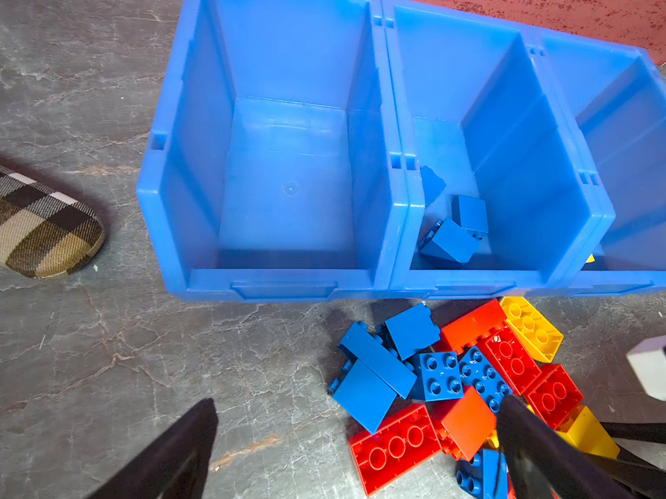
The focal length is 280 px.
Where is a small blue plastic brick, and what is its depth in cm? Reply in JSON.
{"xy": [437, 385], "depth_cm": 21.4}
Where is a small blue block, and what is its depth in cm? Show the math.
Position in the image: (467, 206)
Endpoints: (452, 217), (487, 217)
Apparent span = 487 − 452 = 35 px
True span ≈ 3.8 cm
Depth = focal length × true span / apparent span = 280 × 3.8 / 35 = 30.4 cm
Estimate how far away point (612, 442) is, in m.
0.232
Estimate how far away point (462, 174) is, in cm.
34.2
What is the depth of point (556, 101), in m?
0.250
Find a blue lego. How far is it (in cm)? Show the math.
Position in the image: (361, 345)
Endpoints: (346, 332), (414, 384)
Apparent span = √((414 − 346)² + (384 − 332)²) = 86 px
True span ≈ 6.4 cm
Depth = focal length × true span / apparent span = 280 × 6.4 / 86 = 20.8 cm
